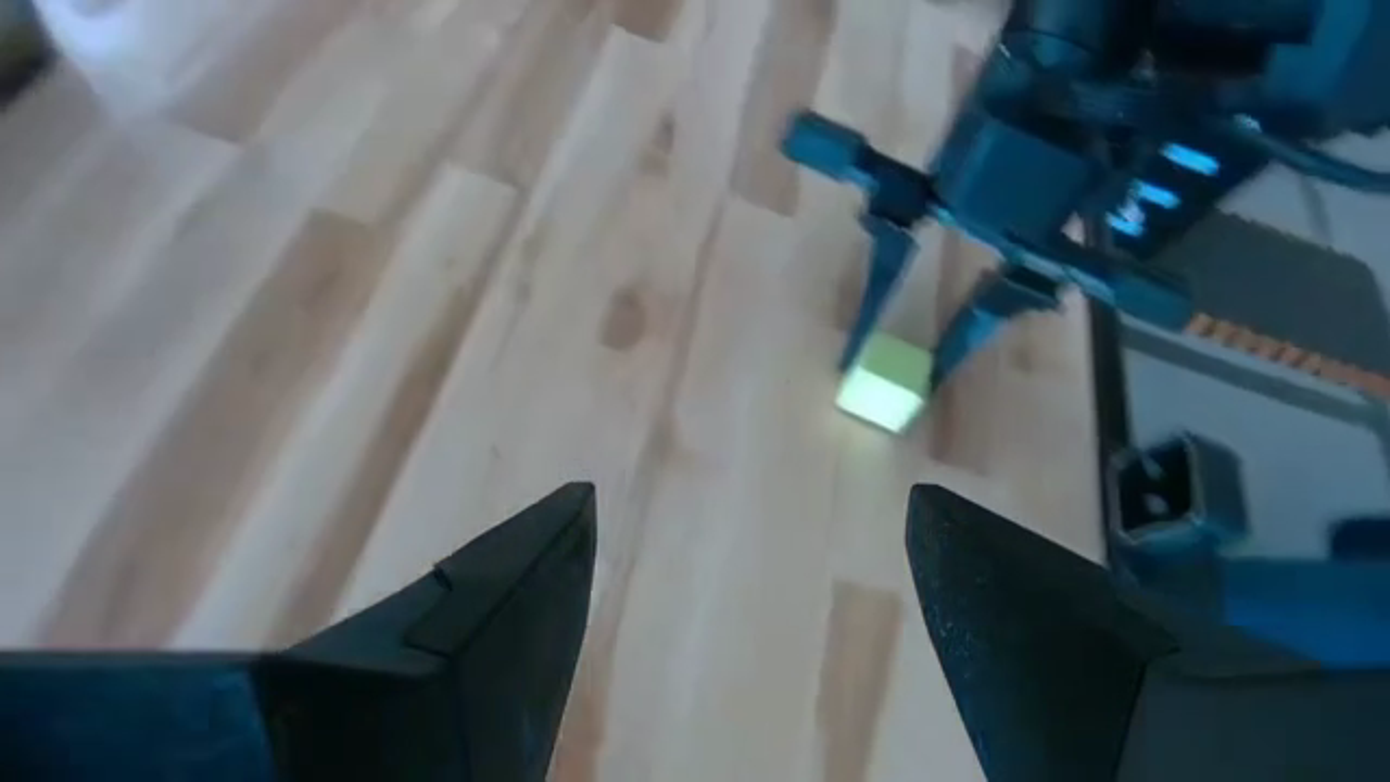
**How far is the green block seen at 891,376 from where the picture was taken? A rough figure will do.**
Approx. 31 centimetres

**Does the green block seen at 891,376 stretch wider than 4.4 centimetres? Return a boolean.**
False

